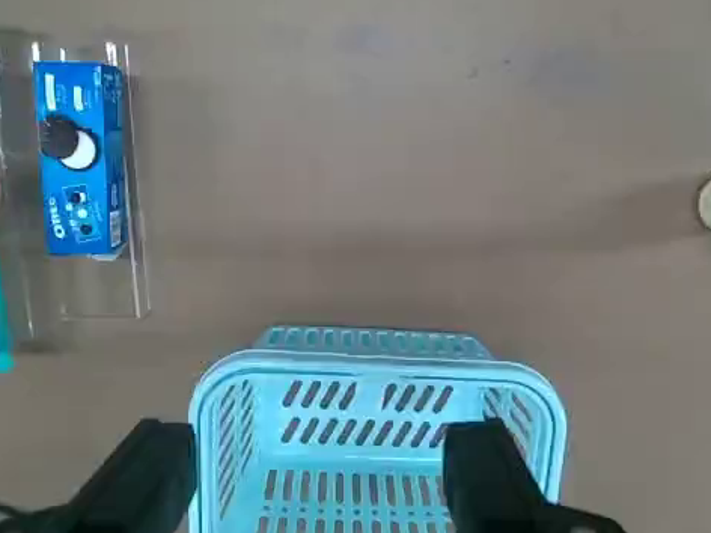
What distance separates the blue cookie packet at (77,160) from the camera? From the viewpoint of this photo, the blue cookie packet at (77,160) is 528 millimetres away.
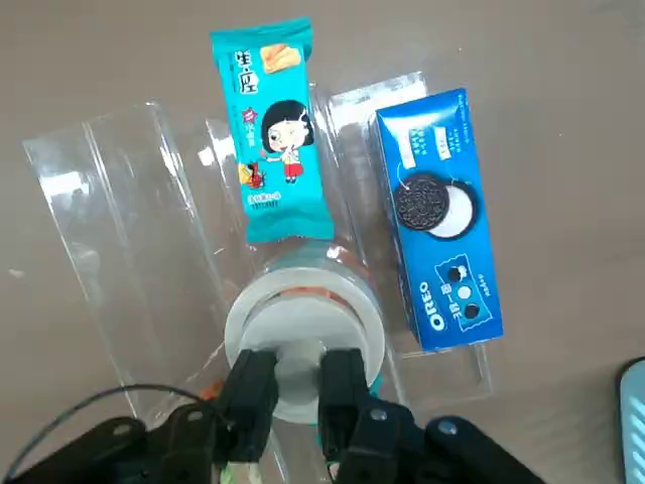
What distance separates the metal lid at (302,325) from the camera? From the viewpoint of this photo, the metal lid at (302,325) is 161 millimetres away.
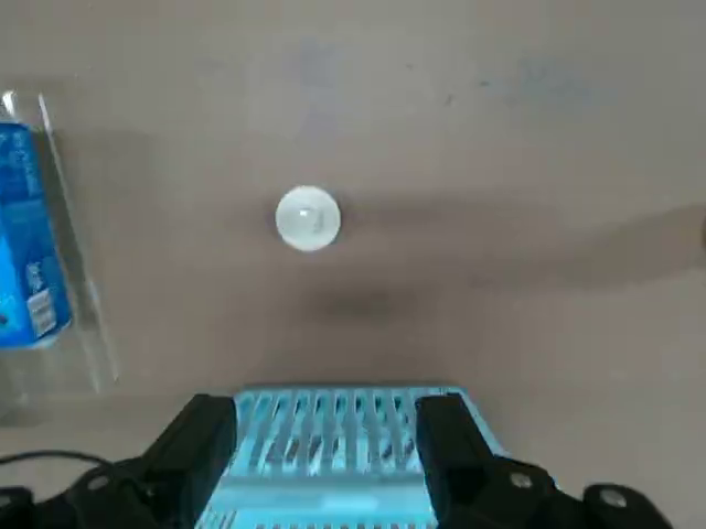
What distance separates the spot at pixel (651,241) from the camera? From the viewpoint of this photo, the spot at pixel (651,241) is 415 millimetres away.
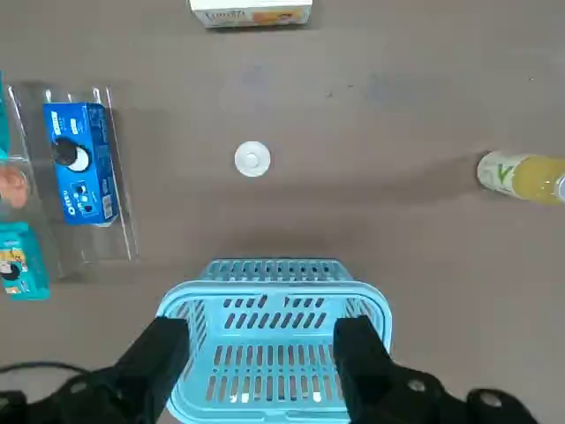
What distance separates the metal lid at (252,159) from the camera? From the viewpoint of this photo, the metal lid at (252,159) is 566 millimetres away.
